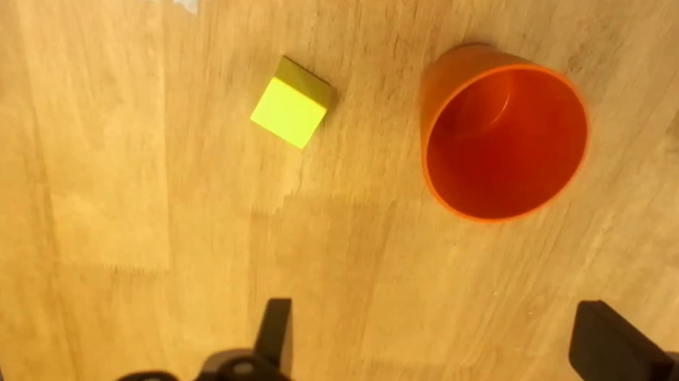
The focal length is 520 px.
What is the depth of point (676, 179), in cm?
34.1
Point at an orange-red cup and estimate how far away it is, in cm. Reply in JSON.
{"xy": [503, 115], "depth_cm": 30.9}
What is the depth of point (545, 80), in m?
0.245
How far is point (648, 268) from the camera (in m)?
0.382
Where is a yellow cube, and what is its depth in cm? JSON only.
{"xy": [293, 105], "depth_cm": 28.4}
